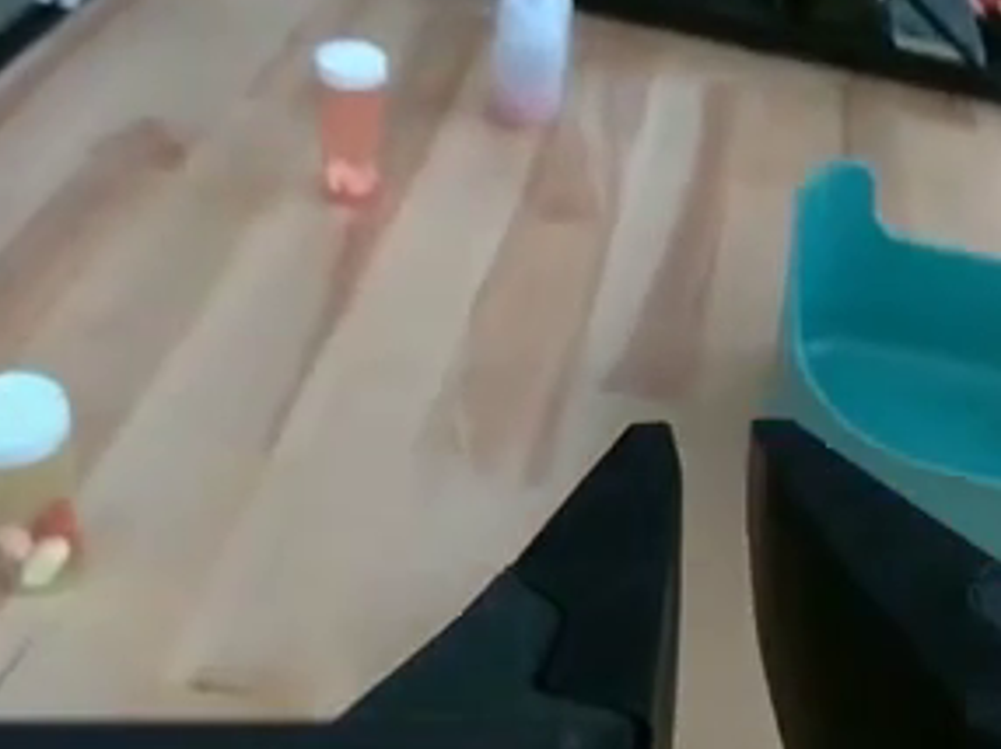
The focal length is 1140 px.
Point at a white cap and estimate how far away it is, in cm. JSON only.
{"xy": [12, 411], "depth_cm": 27.8}
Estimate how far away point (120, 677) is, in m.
0.290
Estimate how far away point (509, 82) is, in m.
0.510
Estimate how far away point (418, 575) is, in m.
0.327
